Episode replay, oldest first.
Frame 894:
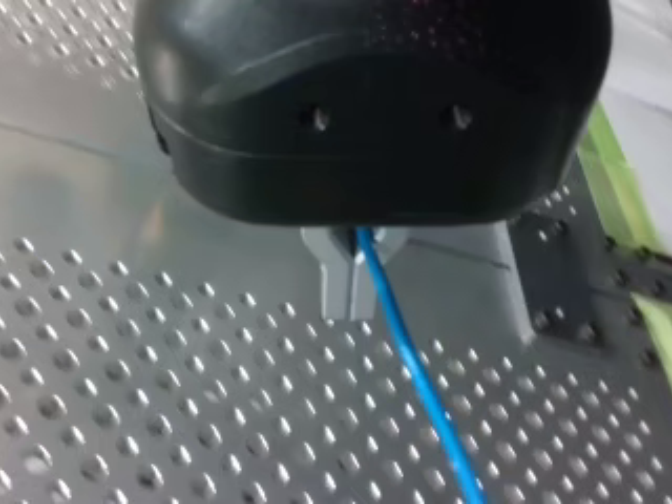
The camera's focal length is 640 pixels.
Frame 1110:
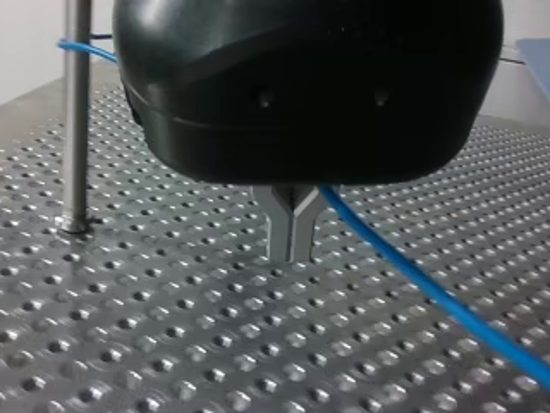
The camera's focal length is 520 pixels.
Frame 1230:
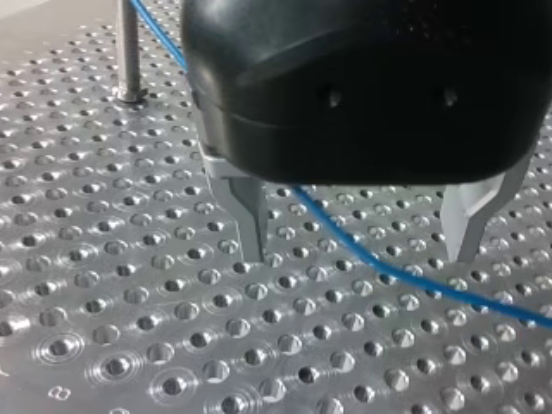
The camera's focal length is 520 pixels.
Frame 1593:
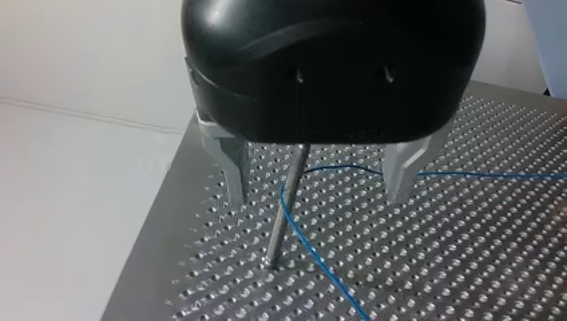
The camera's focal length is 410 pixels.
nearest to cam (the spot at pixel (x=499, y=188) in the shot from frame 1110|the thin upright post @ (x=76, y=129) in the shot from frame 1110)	the thin upright post @ (x=76, y=129) in the shot from frame 1110
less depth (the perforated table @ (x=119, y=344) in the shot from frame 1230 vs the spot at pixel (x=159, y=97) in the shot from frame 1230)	the perforated table @ (x=119, y=344) in the shot from frame 1230
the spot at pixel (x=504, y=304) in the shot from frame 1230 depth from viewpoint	21.8 centimetres
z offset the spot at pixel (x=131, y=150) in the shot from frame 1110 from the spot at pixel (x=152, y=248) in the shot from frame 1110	11.6 centimetres
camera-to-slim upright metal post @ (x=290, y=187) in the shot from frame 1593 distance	32.3 centimetres
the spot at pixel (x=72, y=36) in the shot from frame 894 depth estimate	36.8 centimetres
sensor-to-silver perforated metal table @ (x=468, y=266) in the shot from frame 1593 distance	44.5 centimetres
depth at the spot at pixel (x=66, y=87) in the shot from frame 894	34.1 centimetres
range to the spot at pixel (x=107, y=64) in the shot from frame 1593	132.2 centimetres
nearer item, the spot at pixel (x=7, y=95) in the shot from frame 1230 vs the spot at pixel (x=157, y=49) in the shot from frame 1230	the spot at pixel (x=7, y=95) in the shot from frame 1230
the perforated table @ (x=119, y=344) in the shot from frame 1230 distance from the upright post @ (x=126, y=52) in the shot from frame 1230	18.1 centimetres
